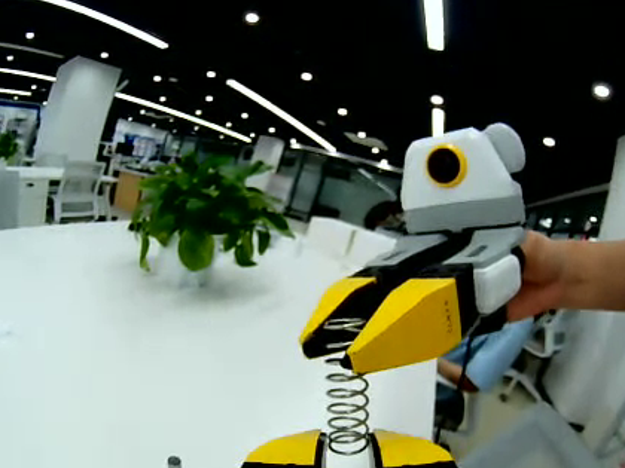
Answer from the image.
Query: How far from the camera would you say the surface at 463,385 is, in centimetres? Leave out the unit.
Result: 83.7
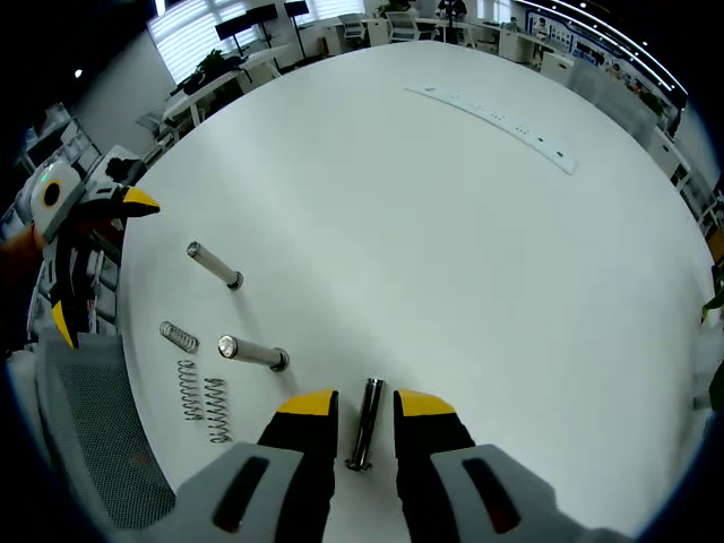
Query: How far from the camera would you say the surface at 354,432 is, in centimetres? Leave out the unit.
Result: 12.7
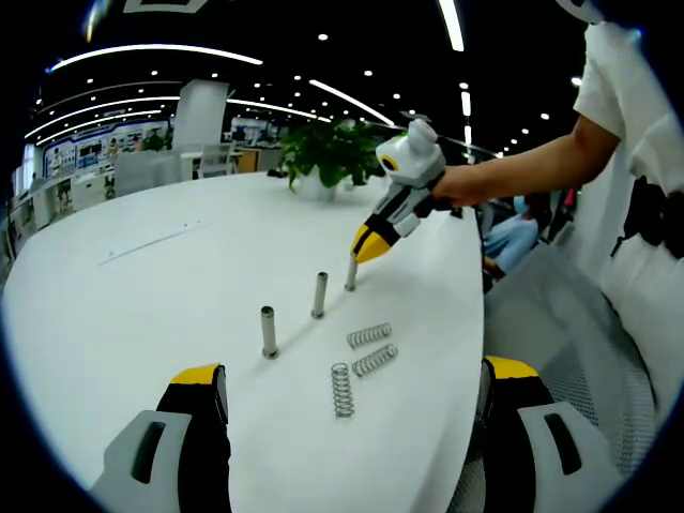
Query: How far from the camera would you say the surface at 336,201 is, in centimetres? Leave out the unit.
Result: 80.4
